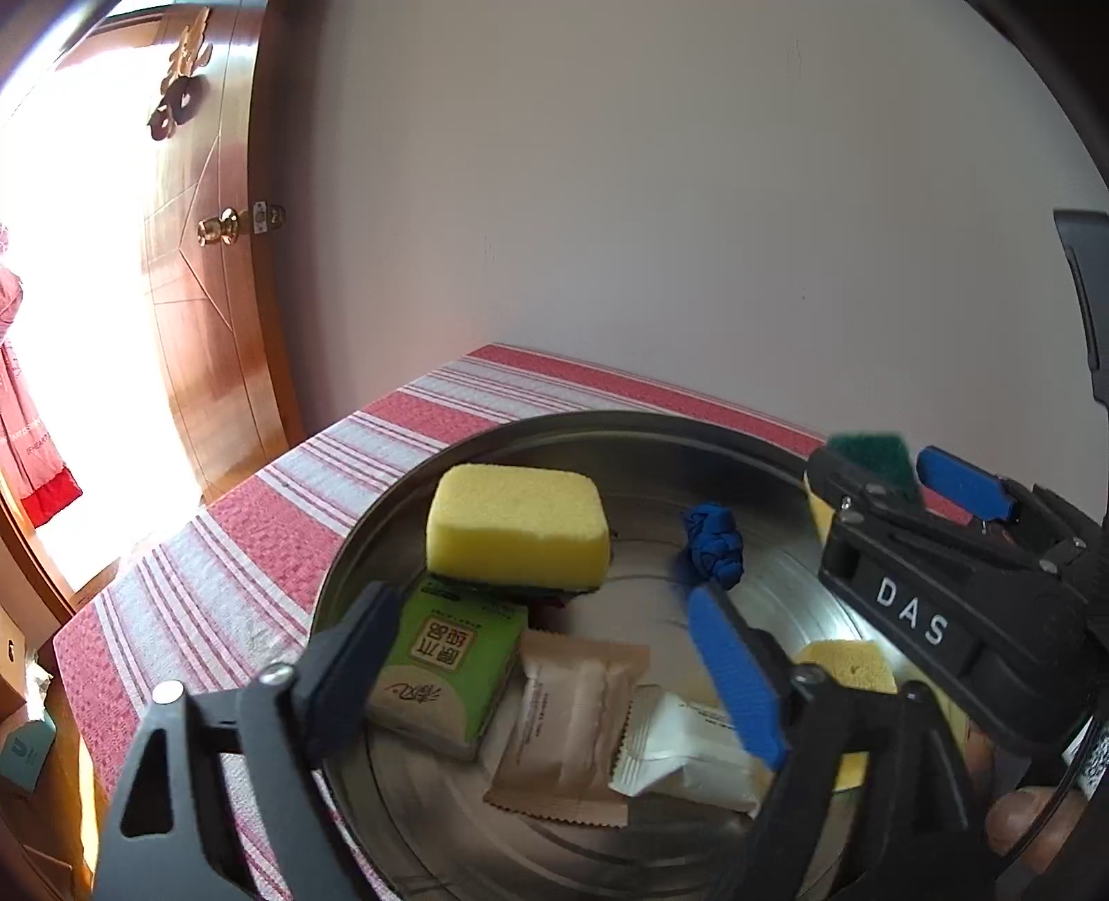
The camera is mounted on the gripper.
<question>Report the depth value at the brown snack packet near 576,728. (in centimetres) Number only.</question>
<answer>12.6</answer>
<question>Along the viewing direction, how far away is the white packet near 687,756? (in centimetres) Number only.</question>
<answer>11.4</answer>
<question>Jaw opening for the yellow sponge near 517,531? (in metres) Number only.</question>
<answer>0.066</answer>
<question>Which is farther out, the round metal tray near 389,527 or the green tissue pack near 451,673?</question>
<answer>round metal tray</answer>
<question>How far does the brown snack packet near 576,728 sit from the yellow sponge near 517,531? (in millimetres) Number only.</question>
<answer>73</answer>
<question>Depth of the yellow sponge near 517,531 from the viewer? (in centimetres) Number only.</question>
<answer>14.9</answer>
